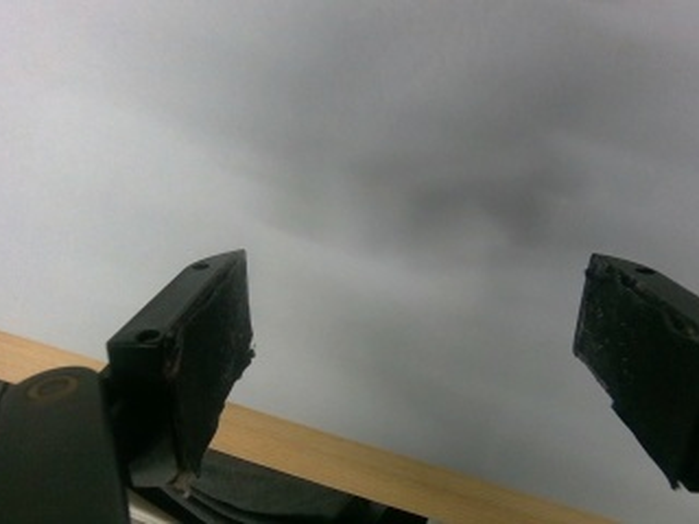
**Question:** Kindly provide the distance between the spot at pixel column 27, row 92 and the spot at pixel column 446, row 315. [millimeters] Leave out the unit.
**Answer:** 135

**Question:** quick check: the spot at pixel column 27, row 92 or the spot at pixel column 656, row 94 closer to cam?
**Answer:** spot at pixel column 656, row 94

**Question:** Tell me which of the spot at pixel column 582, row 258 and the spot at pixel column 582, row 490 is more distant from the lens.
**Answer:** spot at pixel column 582, row 490

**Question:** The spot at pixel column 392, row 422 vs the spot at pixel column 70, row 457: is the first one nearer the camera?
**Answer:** No.

